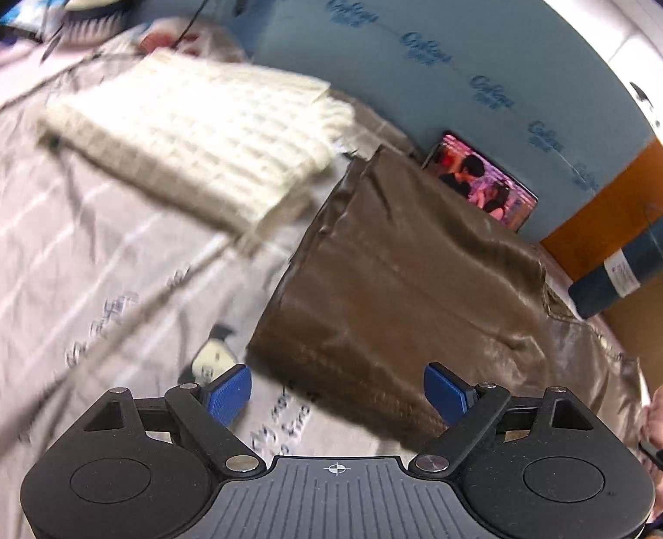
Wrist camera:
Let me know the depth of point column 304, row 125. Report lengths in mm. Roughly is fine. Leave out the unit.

228

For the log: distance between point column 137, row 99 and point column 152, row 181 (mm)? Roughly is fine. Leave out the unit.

93

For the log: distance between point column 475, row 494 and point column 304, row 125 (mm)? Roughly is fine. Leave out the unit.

241

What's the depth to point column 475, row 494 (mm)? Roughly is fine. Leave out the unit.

45

